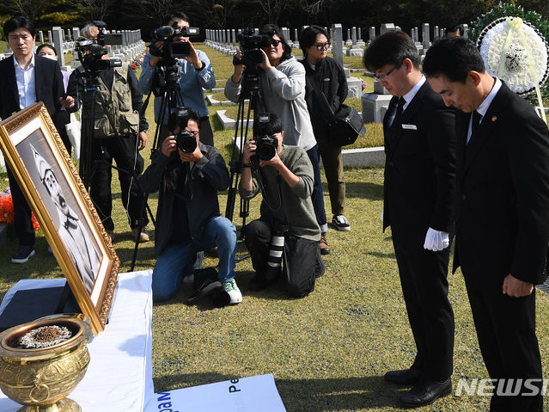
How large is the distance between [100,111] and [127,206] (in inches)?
31.1

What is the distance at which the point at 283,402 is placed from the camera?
9.76ft

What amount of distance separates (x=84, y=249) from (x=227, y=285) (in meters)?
1.82

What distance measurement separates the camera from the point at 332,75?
5406 millimetres

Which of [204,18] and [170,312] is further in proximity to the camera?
[204,18]

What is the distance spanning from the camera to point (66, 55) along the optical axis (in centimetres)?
2691

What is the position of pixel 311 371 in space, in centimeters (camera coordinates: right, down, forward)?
(19, 85, 325)

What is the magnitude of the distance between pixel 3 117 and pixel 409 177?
11.9 feet

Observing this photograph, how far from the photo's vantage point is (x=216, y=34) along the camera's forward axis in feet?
140

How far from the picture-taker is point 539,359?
2308 mm

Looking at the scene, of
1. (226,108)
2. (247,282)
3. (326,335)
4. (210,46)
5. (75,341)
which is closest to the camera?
(75,341)

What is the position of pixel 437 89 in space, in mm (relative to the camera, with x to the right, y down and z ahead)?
(573, -410, 2222)

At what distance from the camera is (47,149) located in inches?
94.1

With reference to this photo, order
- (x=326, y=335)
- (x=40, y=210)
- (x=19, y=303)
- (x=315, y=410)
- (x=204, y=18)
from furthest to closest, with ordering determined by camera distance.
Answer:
(x=204, y=18) > (x=326, y=335) > (x=315, y=410) > (x=19, y=303) > (x=40, y=210)

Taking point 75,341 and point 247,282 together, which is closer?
point 75,341

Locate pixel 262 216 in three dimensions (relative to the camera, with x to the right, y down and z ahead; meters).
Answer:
(-0.08, 0.07, 4.46)

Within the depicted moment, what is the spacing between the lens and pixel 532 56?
6.12 metres

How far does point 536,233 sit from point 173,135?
8.56ft

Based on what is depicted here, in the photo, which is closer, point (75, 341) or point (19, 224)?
point (75, 341)

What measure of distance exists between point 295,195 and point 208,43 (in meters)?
39.9

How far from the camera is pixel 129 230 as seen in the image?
5.66m

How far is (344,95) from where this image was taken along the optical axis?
5535 millimetres

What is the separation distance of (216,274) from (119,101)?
5.60 ft
